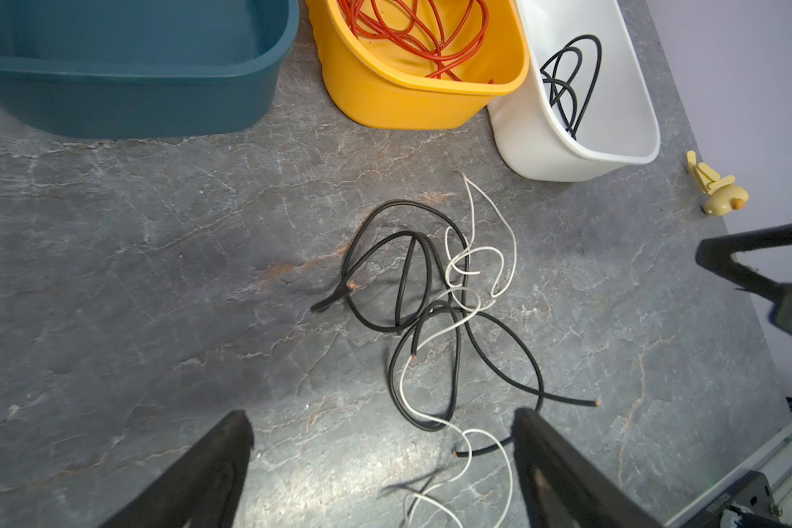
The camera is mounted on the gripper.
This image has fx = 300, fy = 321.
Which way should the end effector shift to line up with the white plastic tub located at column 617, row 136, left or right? right
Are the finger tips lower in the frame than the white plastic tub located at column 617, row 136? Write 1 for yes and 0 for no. 1
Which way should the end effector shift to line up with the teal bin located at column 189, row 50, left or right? left
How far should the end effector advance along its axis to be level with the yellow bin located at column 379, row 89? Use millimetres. 156mm
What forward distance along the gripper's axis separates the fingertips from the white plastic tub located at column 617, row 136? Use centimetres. 27.3cm
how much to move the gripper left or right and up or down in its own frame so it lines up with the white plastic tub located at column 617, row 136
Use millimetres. 262mm right, 56mm up
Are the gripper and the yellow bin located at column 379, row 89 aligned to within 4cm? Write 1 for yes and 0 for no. 0
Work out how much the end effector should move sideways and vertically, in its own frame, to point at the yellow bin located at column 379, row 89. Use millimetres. 6mm right, 94mm up
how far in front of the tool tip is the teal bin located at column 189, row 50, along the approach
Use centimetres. 17.6cm
